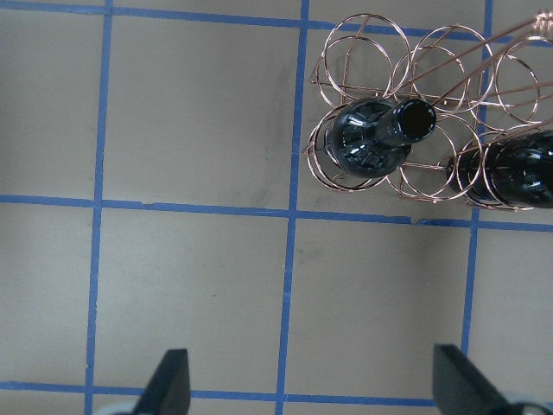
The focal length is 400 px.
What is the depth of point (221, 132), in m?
0.503
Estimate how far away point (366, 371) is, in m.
0.524
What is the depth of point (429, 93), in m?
0.513
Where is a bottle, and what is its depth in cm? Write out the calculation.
Position in the image: (371, 136)
Opposite edges: (350, 104), (406, 156)
Span in pixels = √((406 - 350)² + (156 - 104)²) = 76 px
Physical span ≈ 6.6 cm
Depth = focal length · physical span / span in pixels = 400 · 6.6 / 76 = 34.7 cm
